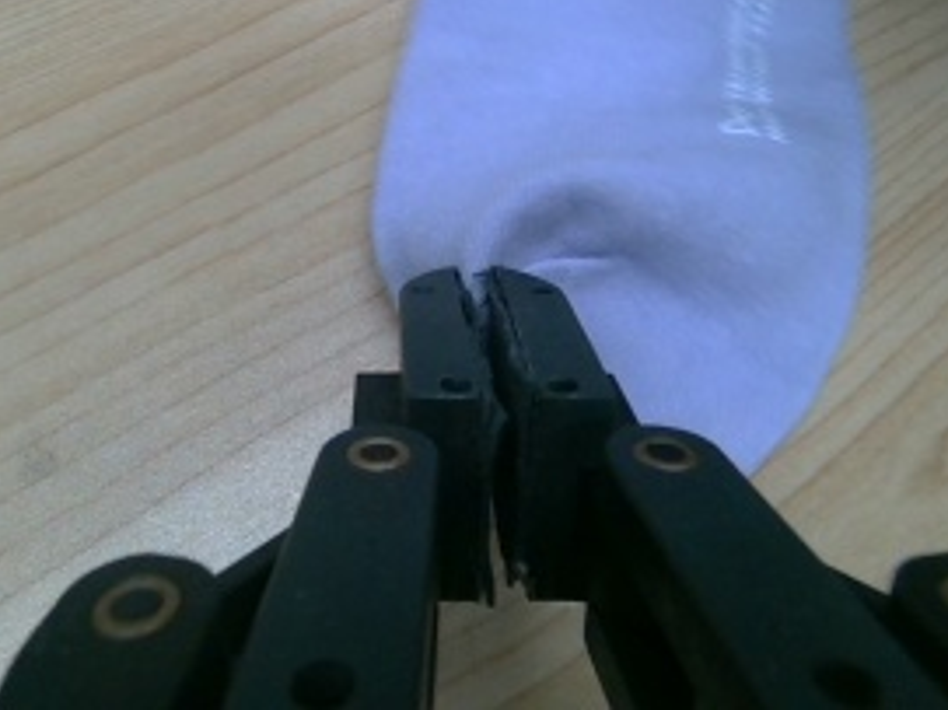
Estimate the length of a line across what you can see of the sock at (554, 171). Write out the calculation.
Actual span: about 8.1 cm
Edge pixels: (379, 171), (865, 171)
Span in the image = 865 - 379 = 486 px
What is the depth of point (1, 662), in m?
0.10
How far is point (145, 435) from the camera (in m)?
0.12
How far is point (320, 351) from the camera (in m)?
0.12
